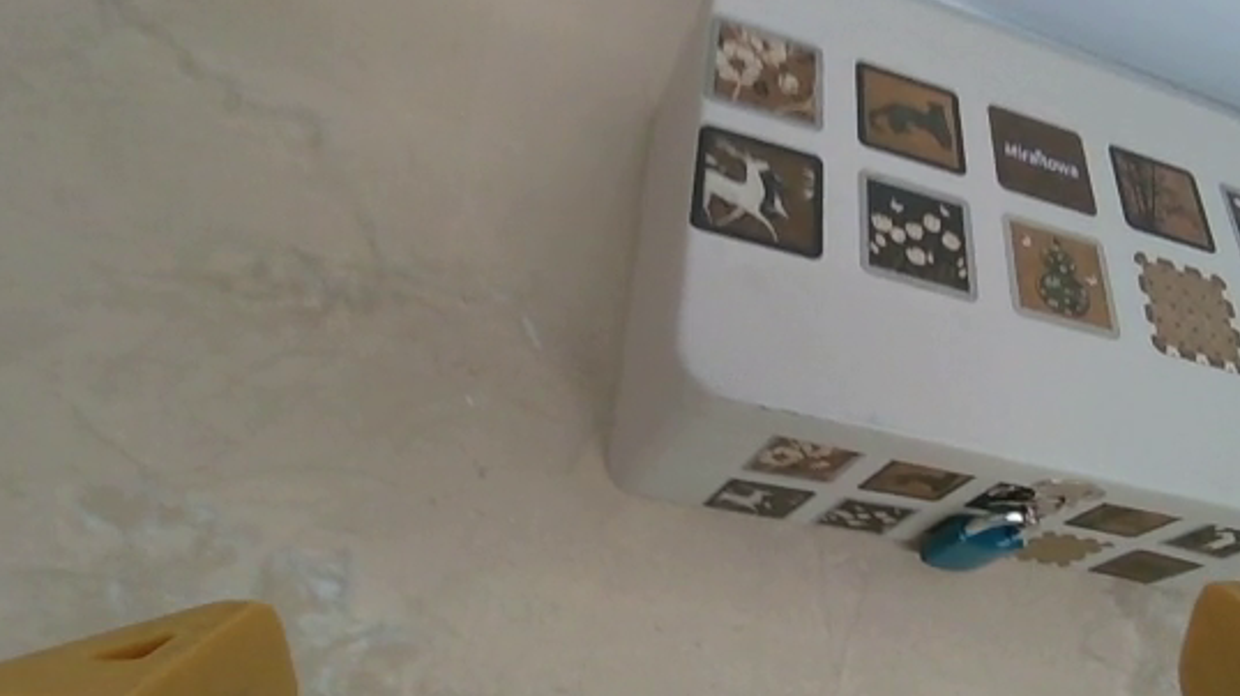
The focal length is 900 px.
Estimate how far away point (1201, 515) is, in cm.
27.0
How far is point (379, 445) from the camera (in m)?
0.271
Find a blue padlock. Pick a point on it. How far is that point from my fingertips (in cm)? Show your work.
Where the fingertips would meet: pixel (726, 630), depth ≈ 9.4 cm
Blue padlock: pixel (966, 540), depth ≈ 28.9 cm
Ahead = object depth − fingertip depth = 28.9 − 9.4 = 19.5 cm
Right of the fingertips ≈ 7.9 cm
Down from the fingertips ≈ 4.2 cm
Total distance = √(ahead² + right² + down²) = √(19.5² + 7.9² + 4.2²) = 21.5 cm
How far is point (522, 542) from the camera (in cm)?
27.1
